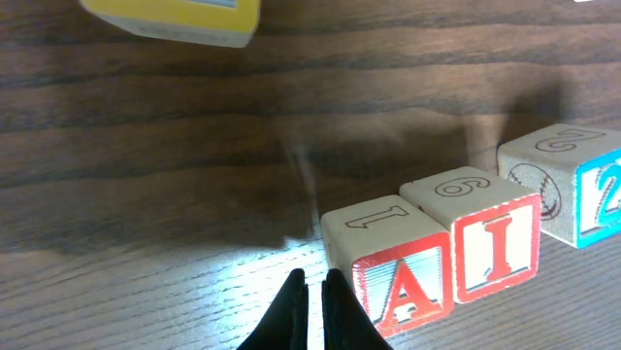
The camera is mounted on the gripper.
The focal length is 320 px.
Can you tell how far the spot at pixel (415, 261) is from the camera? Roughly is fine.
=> 8 cm
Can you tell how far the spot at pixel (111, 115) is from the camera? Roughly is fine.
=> 8 cm
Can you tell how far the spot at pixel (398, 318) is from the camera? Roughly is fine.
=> 9 cm
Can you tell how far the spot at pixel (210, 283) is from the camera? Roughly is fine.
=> 10 cm
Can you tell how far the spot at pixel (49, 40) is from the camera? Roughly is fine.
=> 8 cm
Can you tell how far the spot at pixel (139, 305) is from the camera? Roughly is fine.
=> 10 cm
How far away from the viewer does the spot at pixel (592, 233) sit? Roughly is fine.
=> 10 cm
